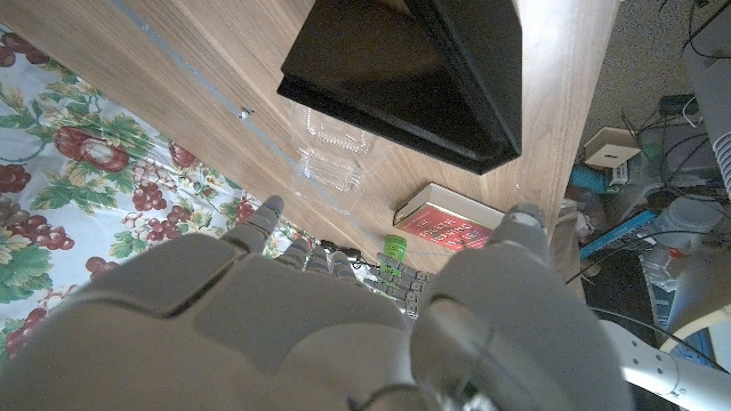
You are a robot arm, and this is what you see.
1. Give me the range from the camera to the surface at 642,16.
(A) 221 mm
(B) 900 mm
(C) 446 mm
B
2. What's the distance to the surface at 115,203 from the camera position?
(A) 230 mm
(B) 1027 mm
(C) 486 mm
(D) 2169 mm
C
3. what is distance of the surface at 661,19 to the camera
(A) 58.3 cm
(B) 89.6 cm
B
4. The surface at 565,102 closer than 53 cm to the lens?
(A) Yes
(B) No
A
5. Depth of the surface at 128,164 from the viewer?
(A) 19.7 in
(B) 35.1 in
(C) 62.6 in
A
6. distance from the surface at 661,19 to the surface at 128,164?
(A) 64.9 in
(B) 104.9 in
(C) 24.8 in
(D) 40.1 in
A
